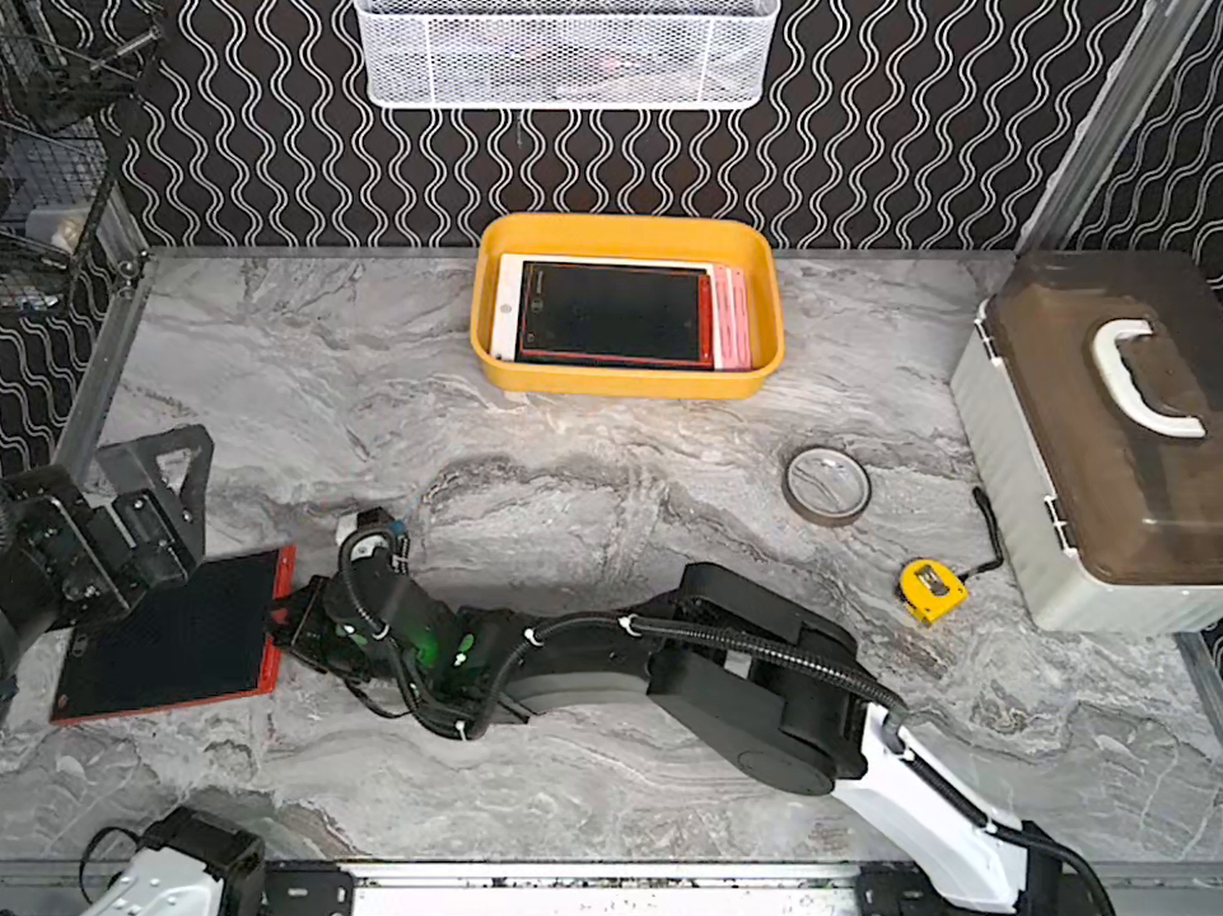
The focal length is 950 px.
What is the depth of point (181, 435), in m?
0.461
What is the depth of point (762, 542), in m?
0.976
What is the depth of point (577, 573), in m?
0.954
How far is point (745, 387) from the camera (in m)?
1.055
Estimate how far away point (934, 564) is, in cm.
94.5
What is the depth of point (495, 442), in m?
1.051
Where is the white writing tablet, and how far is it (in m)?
(510, 270), 1.180 m
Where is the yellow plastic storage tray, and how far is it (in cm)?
(750, 246), 115.2 cm
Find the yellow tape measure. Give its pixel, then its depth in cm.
(933, 594), 91.5 cm
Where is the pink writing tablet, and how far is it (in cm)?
(733, 328), 112.5 cm
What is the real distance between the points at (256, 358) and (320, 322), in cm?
8.6
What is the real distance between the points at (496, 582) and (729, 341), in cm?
39.7
